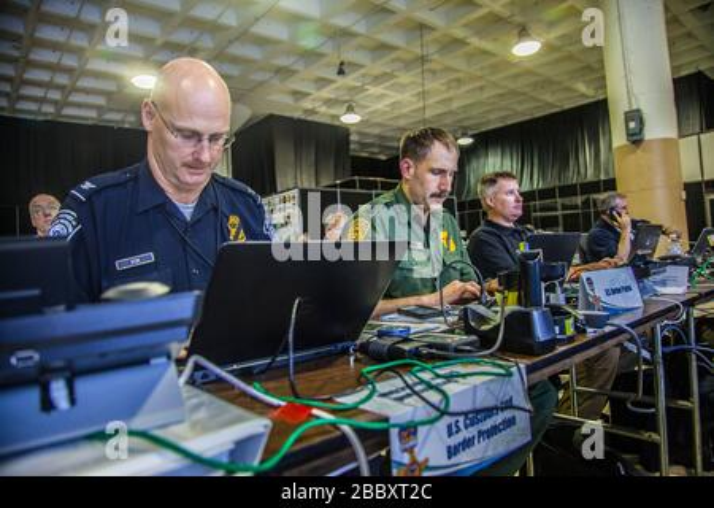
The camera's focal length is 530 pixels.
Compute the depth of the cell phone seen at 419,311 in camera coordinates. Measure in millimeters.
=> Approximately 1259 millimeters.
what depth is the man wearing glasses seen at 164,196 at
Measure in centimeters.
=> Estimated at 120.9 centimeters.
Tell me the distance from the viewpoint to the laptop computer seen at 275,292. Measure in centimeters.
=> I'd estimate 80.3 centimeters.
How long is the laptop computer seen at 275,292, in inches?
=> Approximately 13.6 inches.
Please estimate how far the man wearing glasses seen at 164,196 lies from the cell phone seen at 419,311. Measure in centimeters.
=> About 65.0 centimeters.
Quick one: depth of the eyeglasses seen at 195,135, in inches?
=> Maybe 45.5 inches.
